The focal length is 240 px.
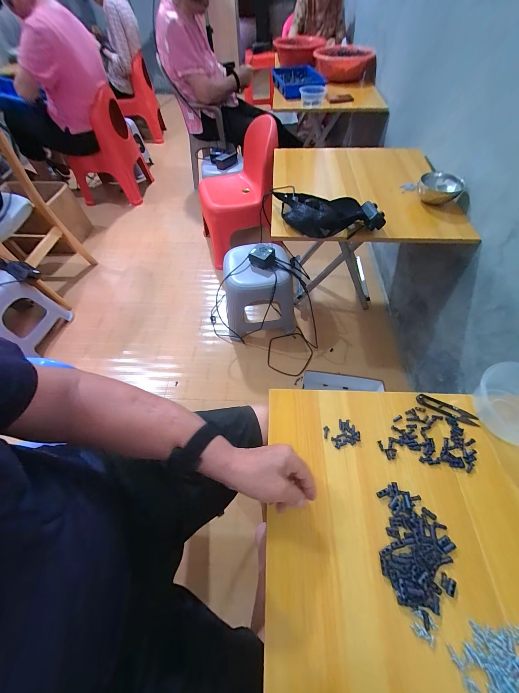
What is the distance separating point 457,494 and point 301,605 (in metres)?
0.272

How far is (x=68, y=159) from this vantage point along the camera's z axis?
1.936 metres

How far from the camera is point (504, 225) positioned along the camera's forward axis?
623 millimetres

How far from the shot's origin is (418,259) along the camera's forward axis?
39.22 inches

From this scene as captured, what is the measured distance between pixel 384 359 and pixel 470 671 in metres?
0.859

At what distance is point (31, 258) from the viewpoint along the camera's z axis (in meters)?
1.555

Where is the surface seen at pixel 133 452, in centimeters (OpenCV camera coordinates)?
(-15.0, 12.6, 28.9)

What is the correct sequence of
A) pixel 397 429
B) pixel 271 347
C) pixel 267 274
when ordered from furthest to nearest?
pixel 271 347
pixel 267 274
pixel 397 429

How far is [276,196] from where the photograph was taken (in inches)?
31.48

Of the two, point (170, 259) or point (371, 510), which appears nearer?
point (371, 510)

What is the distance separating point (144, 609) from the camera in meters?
0.323

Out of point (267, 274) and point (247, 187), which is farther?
point (247, 187)

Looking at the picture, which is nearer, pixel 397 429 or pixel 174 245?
pixel 397 429

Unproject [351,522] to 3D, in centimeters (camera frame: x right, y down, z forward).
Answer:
(13.5, 25.6, 35.5)

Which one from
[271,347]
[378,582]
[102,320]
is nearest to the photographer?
[378,582]

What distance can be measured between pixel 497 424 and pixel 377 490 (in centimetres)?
24.1

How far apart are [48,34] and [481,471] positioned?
2468 millimetres

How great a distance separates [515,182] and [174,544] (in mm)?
1073

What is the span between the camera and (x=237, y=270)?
96.9 centimetres

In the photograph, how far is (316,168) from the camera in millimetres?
1108

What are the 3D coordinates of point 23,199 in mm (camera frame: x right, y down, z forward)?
(-1190, -743, 1230)

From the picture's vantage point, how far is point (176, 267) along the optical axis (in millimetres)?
1488

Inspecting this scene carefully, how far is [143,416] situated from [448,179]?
3.412 ft
